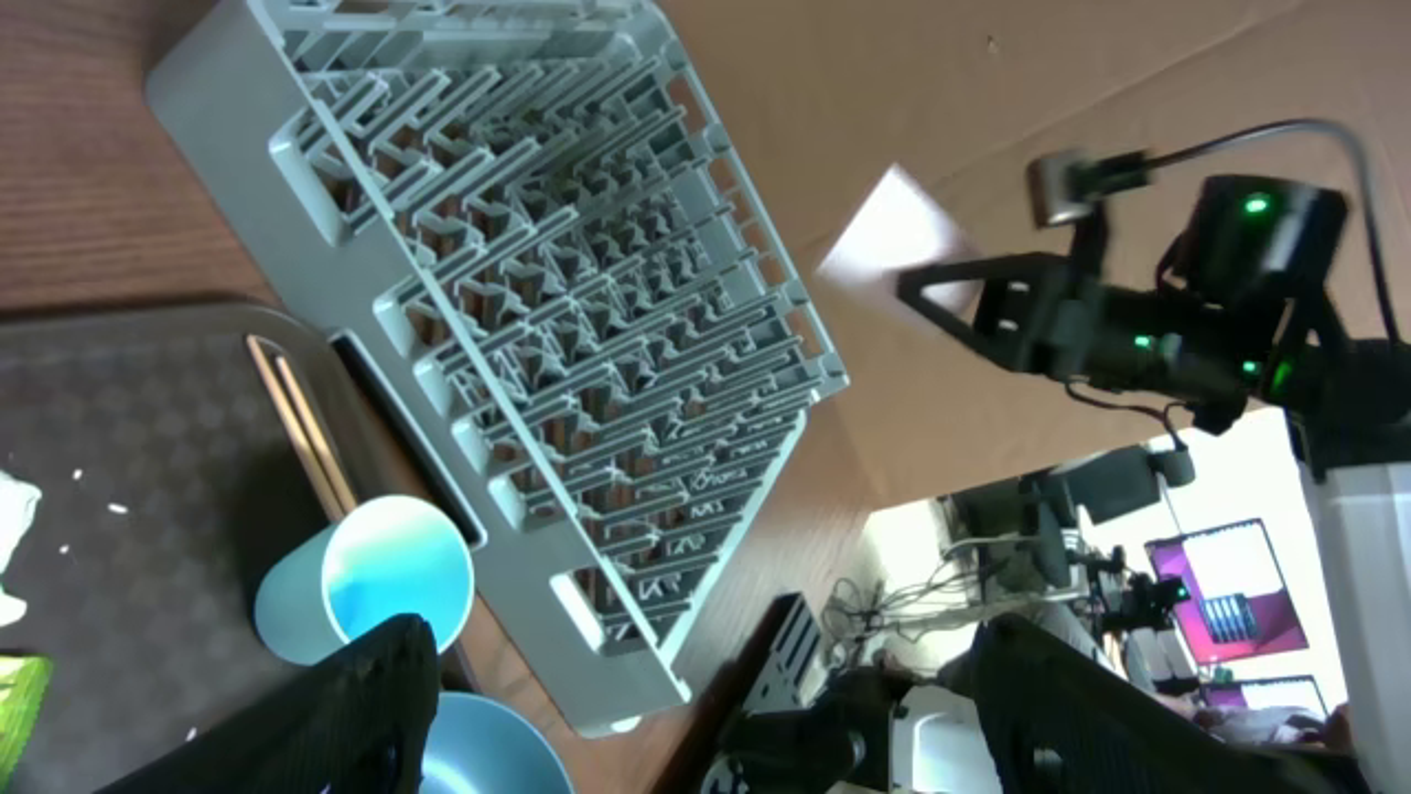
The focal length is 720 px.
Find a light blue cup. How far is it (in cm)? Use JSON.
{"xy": [380, 565], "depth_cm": 37.1}
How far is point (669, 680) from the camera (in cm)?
43.5
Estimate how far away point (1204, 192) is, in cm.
39.4
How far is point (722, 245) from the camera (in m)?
0.788
